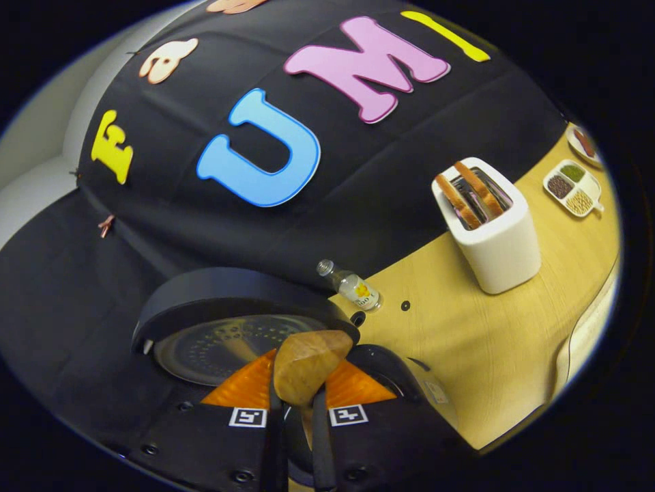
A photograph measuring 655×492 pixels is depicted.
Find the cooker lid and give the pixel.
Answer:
(224, 327)

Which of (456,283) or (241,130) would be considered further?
(241,130)

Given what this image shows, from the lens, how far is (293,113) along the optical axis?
42.0 cm

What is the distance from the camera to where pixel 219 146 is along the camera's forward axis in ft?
1.53

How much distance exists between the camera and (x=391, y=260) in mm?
625

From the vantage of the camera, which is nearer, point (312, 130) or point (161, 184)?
point (312, 130)

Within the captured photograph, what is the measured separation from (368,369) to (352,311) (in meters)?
0.37

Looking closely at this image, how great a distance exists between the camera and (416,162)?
0.46 meters

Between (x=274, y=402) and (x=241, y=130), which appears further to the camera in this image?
(x=241, y=130)

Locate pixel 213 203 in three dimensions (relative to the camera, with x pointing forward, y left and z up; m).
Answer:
(0.558, 0.322, 0.140)

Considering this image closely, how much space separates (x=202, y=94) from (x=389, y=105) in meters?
0.48

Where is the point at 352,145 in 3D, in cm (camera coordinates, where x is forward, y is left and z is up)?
(45.8, -6.5, 26.2)

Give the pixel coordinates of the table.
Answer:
[470, 354]

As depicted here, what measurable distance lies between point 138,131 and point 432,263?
952 mm

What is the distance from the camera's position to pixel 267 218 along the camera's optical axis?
580 millimetres

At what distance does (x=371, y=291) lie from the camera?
483 mm

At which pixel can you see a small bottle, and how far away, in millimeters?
[350, 286], 443 millimeters

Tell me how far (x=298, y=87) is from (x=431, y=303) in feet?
1.98

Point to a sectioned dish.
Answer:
[573, 187]

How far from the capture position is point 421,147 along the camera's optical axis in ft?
1.44

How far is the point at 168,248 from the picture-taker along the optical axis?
0.60m

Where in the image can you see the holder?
(491, 232)
